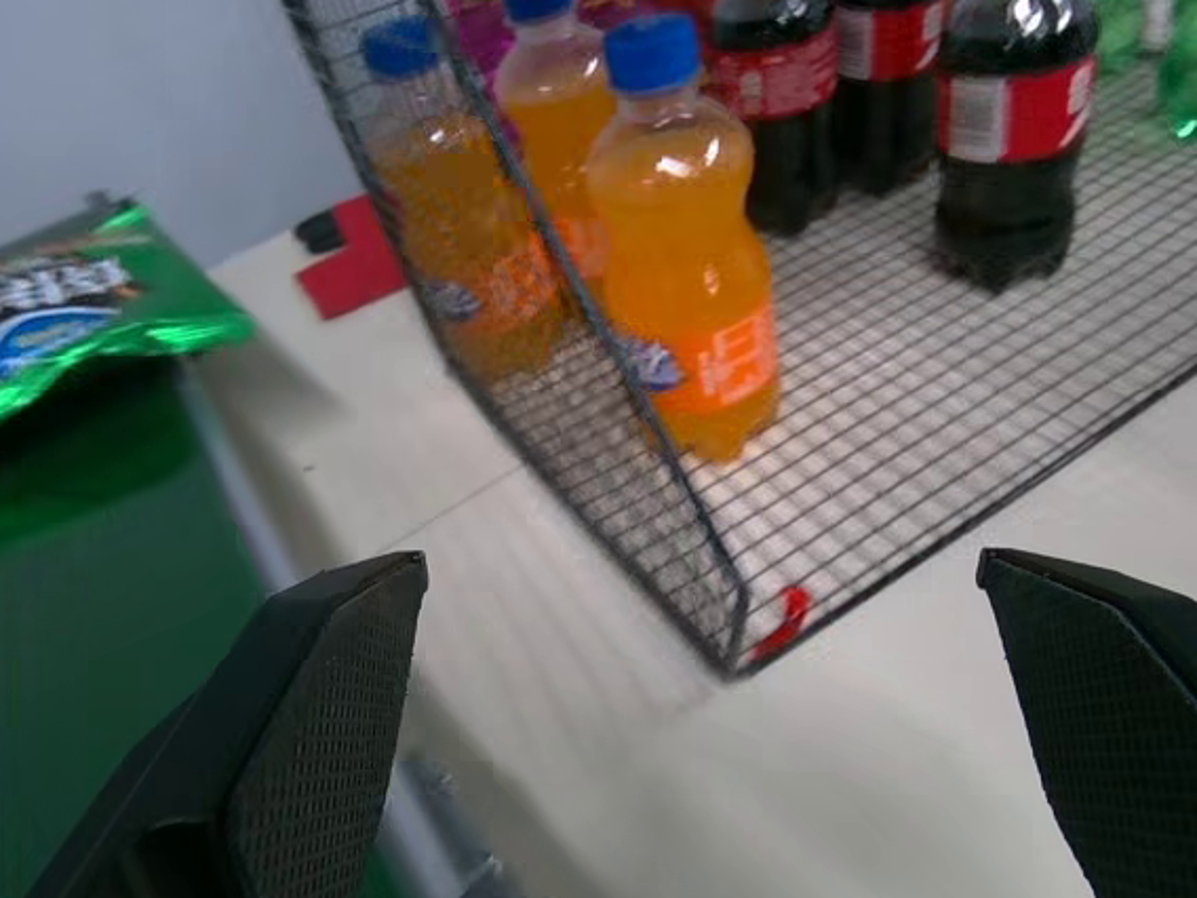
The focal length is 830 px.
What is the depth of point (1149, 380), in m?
0.318
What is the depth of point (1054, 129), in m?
0.322
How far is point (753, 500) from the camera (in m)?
0.321
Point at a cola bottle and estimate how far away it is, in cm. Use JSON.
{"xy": [1018, 43], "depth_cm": 30.6}
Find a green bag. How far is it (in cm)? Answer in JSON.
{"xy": [110, 289], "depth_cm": 39.9}
